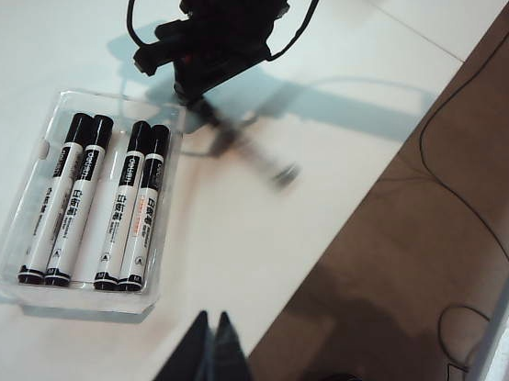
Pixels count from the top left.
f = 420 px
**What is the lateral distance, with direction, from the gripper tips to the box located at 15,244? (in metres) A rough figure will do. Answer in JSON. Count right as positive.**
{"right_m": -0.15}

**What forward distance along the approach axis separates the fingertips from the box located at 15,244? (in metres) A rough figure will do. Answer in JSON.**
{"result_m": 0.15}

